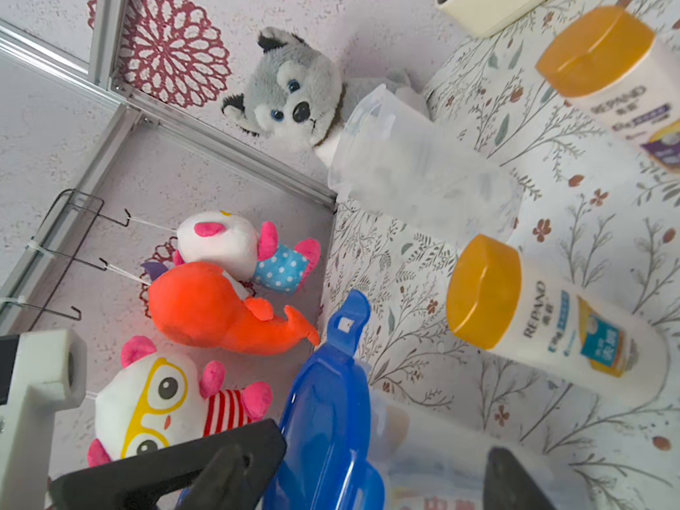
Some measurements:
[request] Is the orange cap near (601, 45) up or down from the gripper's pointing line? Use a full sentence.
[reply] In the gripper frame, the vertical direction toward the orange cap near (601, 45) is up.
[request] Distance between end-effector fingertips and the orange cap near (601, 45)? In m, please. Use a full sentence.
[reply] Measured from the fingertips, the orange cap near (601, 45) is 0.164 m away.
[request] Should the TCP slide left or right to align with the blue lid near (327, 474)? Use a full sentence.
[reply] The blue lid near (327, 474) lies to the gripper's left.
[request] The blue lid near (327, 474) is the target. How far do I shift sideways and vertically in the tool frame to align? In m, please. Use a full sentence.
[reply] To line the gripper up with the blue lid near (327, 474) in its own frame, it should move 0.014 m to the left and 0.062 m down.
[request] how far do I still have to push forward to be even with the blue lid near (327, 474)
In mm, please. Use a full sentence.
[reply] The gripper's remaining advance to be level with the blue lid near (327, 474) is 44 mm.
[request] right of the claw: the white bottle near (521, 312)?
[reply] yes
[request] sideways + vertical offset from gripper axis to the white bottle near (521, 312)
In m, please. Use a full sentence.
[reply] The in-plane displacement from the gripper axis to the white bottle near (521, 312) amounts to 0.063 m to the right and 0.023 m down.
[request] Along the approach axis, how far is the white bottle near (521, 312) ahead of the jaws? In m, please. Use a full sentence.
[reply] Along the tool axis, the white bottle near (521, 312) sits beyond the tool tip by 0.085 m.
